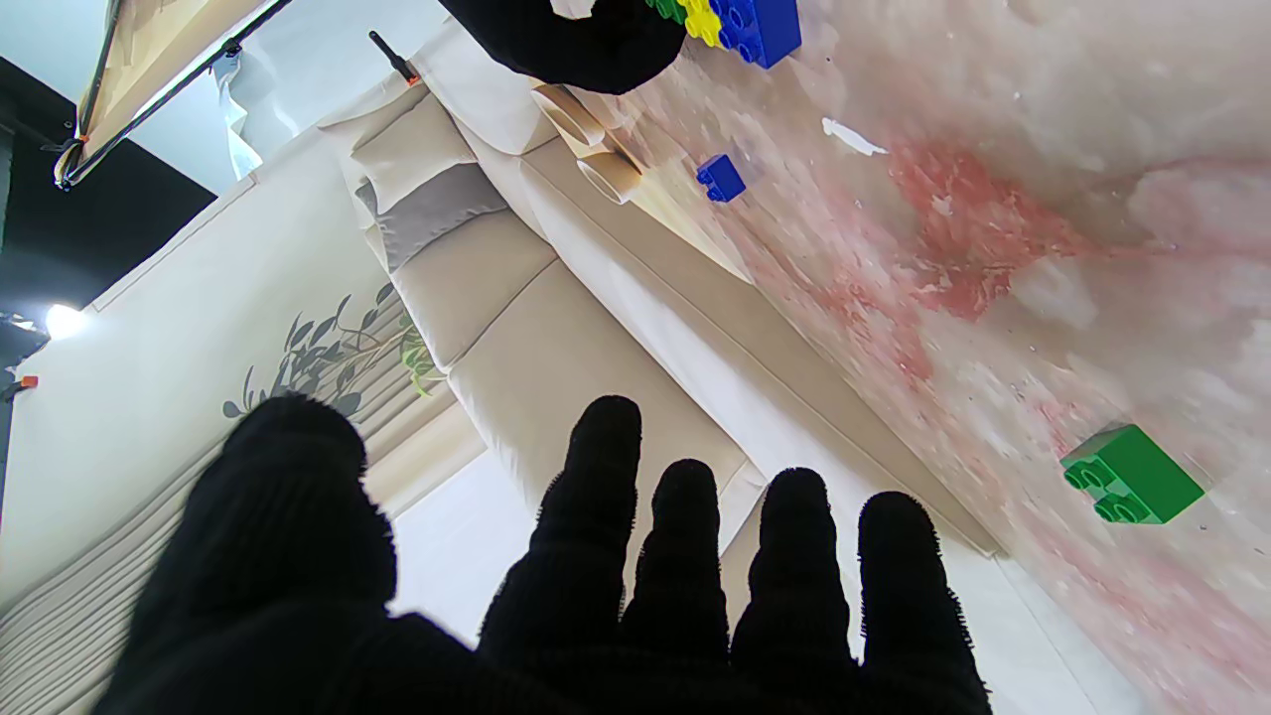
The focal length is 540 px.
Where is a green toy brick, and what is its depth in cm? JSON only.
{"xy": [1118, 468], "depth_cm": 20.2}
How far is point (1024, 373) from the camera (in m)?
0.251
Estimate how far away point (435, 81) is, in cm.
93.2
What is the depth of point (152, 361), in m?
0.827
